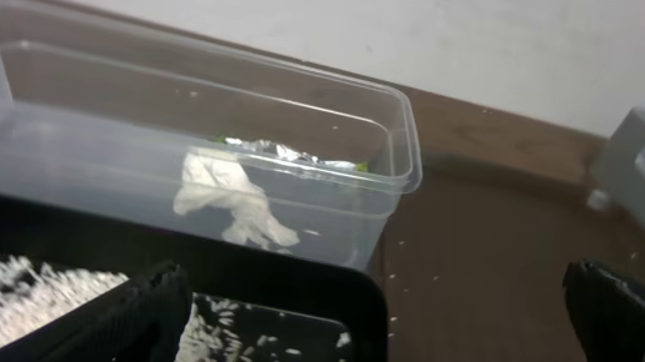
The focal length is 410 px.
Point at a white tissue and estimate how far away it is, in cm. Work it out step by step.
Position in the image: (218, 186)
Endpoints: (183, 171), (297, 234)
Apparent span = √((297 - 183)² + (234 - 171)²) = 130 px
Real span ≈ 7.7 cm
Distance from the camera = focal length × real span / apparent span = 410 × 7.7 / 130 = 24.3 cm
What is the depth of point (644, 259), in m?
0.411
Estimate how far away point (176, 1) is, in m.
0.558
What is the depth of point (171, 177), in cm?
23.4
